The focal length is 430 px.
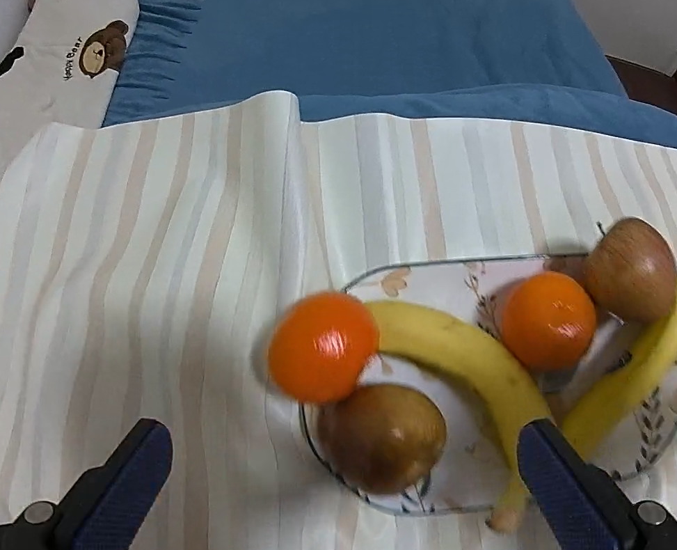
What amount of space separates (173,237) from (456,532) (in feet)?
0.839

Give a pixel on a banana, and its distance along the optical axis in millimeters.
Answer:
[471,362], 231 millimeters

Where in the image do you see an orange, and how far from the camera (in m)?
(321,346), 0.202 m

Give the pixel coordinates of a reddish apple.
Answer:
[632,278]

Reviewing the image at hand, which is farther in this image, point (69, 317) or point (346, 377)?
point (69, 317)

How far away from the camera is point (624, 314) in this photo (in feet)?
0.693

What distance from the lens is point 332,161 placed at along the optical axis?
28.7cm

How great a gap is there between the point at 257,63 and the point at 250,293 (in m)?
0.670

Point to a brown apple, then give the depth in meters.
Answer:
(385, 434), 0.198 meters

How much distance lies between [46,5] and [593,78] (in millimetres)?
1277

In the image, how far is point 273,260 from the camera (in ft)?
0.855

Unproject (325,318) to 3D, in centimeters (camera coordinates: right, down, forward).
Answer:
(-0.6, 2.1, 20.6)

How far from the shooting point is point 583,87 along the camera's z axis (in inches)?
29.54

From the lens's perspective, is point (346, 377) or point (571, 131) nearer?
point (346, 377)

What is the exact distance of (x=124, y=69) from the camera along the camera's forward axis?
74.8 cm

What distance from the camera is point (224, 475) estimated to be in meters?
0.208

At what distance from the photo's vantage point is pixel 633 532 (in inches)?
2.11

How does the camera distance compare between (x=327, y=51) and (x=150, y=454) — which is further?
(x=327, y=51)

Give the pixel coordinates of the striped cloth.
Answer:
(130,278)

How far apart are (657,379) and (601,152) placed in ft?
0.646

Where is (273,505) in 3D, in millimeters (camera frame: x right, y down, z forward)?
(-36, 125, 207)

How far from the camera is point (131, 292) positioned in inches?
9.61

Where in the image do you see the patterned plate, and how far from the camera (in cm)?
(652, 452), 20.8 cm
